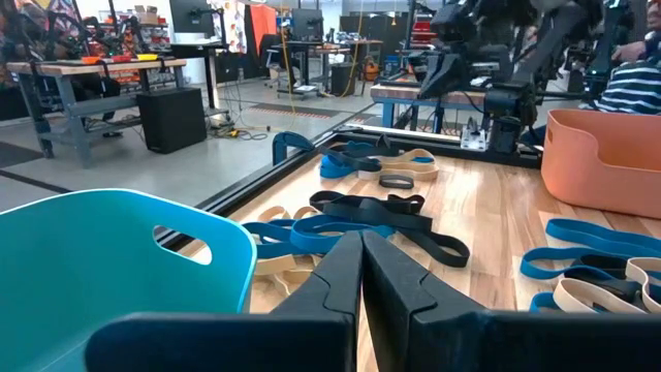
From the end effector fingertips to the teal basket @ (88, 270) it is 26.2 cm.
